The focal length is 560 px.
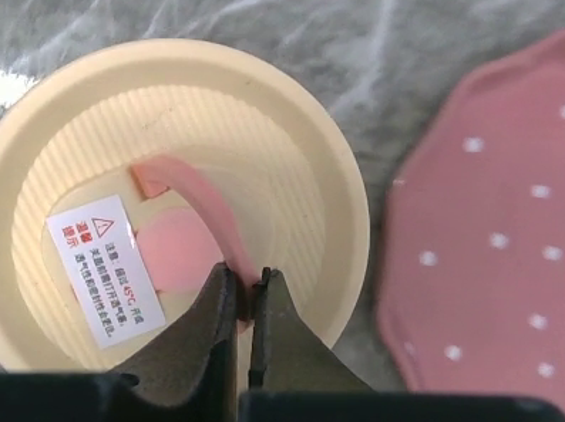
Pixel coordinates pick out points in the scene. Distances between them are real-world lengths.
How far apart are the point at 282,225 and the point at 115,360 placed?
0.062 m

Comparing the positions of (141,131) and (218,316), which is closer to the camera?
(218,316)

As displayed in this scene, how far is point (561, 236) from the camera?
251mm

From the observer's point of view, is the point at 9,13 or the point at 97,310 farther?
the point at 9,13

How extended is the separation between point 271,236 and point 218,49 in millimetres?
57

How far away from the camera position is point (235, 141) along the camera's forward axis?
164 mm

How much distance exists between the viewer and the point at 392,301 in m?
0.224

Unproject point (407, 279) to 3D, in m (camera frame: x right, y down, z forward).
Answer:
(0.052, 0.028, 0.230)

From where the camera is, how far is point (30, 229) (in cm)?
15.3

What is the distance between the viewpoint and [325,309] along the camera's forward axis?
17.2 cm

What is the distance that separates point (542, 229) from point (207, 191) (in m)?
0.166

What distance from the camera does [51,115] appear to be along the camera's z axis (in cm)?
14.8

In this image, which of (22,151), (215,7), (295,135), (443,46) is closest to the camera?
(22,151)

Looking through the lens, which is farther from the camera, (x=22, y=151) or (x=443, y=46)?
(x=443, y=46)

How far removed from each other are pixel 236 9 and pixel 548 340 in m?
0.200

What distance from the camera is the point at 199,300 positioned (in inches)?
4.53

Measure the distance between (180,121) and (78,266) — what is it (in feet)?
0.162

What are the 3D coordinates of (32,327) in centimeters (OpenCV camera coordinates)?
(-6.9, 3.2, 15.3)

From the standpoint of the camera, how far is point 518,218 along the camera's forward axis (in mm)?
243

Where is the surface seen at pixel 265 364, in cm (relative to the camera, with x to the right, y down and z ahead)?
(-0.3, 2.3, 8.3)

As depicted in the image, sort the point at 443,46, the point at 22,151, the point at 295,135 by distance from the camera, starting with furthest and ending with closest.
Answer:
1. the point at 443,46
2. the point at 295,135
3. the point at 22,151

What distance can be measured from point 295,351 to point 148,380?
0.024 m

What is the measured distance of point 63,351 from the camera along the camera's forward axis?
0.156 m
